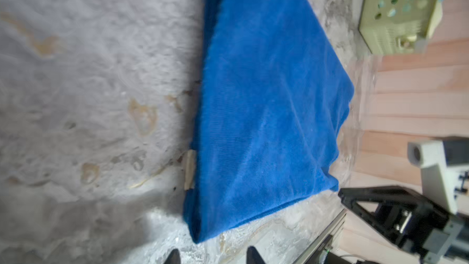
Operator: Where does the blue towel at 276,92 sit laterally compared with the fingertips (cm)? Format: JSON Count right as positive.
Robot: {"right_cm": 5.2}
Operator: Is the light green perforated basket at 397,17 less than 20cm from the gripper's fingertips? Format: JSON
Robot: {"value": false}
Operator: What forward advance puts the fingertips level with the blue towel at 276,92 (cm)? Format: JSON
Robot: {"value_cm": 8.3}
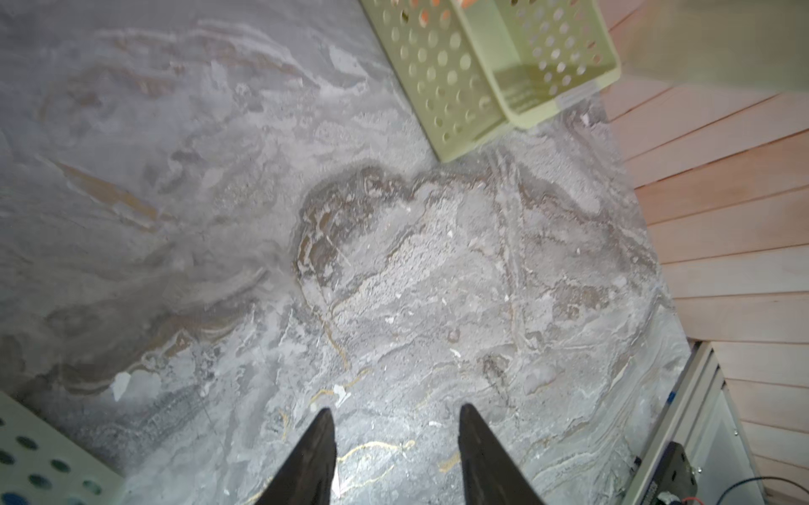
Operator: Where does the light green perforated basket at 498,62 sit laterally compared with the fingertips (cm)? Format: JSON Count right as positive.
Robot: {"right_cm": 12.3}
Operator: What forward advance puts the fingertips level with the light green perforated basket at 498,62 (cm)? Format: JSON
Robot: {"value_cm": 32.5}
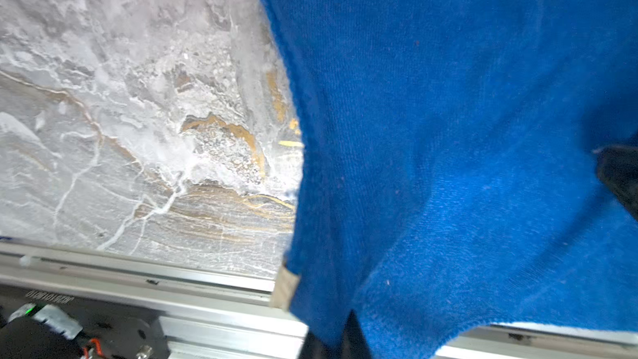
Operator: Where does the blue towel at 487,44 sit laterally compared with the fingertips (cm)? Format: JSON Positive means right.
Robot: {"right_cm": 6.4}
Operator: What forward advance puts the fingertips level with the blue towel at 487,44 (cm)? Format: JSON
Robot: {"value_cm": 5.9}
